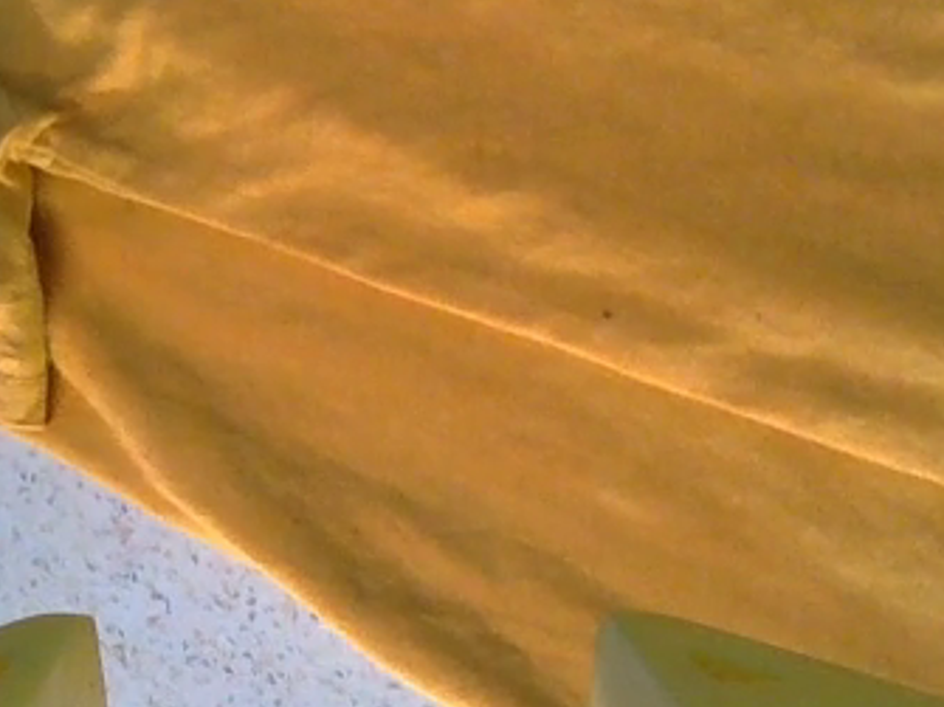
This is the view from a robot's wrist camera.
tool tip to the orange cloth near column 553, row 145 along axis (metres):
0.12
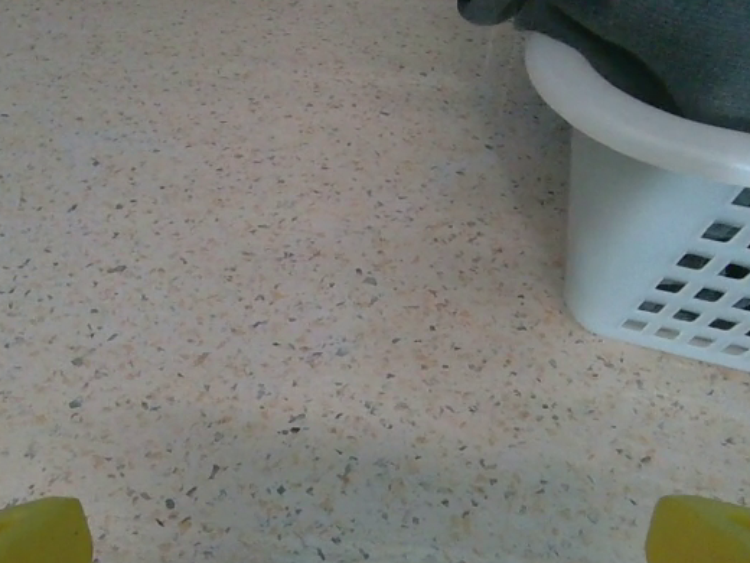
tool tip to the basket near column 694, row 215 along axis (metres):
0.06
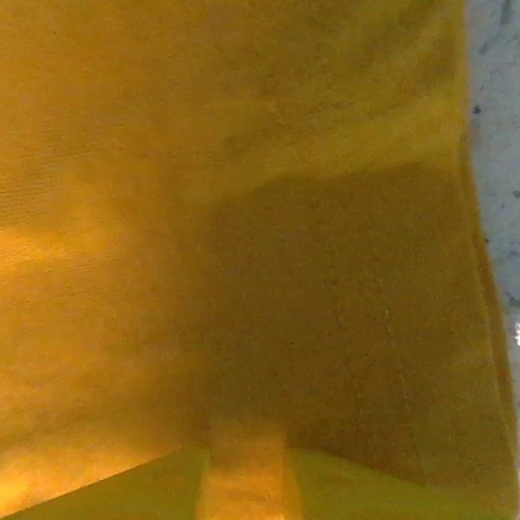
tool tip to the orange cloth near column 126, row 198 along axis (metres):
0.02
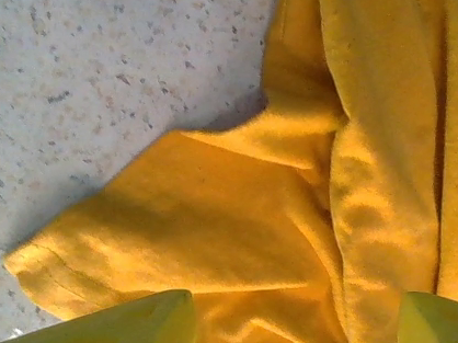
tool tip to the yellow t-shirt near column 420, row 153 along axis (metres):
0.10
